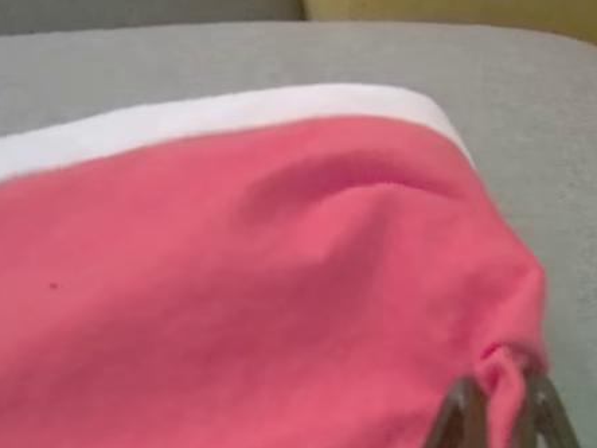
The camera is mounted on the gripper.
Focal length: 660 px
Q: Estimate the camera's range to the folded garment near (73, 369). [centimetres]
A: 17.3 centimetres.
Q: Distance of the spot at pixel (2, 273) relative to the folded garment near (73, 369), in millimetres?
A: 45 millimetres.
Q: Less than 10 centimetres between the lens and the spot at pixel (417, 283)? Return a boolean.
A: False
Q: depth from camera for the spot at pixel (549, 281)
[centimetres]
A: 19.5 centimetres.
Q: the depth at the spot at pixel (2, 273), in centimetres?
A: 20.4 centimetres.
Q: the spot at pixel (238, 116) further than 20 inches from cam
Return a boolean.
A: False
